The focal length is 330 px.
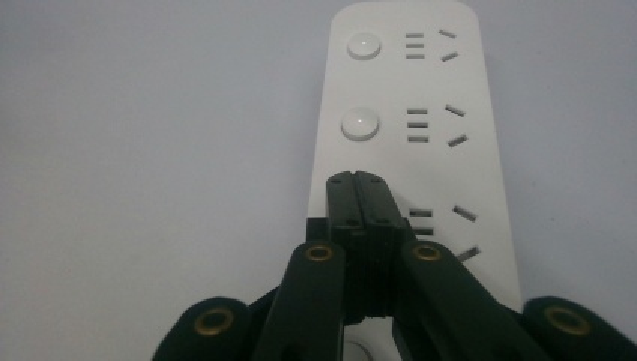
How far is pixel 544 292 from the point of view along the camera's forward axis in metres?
0.123

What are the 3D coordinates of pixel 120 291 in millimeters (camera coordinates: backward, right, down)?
(-141, -86, 48)

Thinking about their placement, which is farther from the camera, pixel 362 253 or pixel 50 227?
pixel 50 227

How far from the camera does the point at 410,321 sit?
0.212 feet

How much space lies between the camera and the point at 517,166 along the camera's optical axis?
0.146 meters

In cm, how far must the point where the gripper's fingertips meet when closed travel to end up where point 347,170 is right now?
1.3

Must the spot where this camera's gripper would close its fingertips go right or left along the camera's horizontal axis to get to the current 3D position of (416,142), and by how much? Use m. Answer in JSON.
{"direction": "right", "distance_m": 0.028}

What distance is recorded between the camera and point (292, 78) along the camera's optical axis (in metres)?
0.184

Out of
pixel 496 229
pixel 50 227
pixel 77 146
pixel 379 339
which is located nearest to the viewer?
pixel 379 339

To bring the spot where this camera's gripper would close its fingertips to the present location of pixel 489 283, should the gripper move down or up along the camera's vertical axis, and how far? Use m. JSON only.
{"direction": "down", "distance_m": 0.024}

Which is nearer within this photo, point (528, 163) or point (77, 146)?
point (528, 163)

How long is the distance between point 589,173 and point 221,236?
6.48 inches

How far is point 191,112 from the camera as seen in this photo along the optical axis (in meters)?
0.182

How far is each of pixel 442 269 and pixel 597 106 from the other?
153 mm

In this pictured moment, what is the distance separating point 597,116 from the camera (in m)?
0.153

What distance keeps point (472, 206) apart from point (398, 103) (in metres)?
0.049

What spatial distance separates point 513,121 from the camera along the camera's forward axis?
0.157 m

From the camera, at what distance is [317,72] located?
18.4cm

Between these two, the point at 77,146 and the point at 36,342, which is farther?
the point at 77,146

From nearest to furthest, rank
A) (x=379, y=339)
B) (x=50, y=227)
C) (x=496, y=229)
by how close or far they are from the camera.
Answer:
(x=379, y=339) → (x=496, y=229) → (x=50, y=227)

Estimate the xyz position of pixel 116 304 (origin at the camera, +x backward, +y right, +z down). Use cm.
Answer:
(-13.9, -8.6, 5.3)

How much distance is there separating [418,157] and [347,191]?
4.4 cm

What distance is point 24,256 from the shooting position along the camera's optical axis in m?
0.153

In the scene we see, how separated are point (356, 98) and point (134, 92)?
140mm

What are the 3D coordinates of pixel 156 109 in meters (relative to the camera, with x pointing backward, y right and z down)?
(-0.186, -0.092, -0.041)

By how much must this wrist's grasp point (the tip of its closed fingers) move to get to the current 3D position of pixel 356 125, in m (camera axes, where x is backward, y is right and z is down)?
(-0.013, 0.006, -0.027)

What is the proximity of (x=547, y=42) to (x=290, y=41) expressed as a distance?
14.3cm
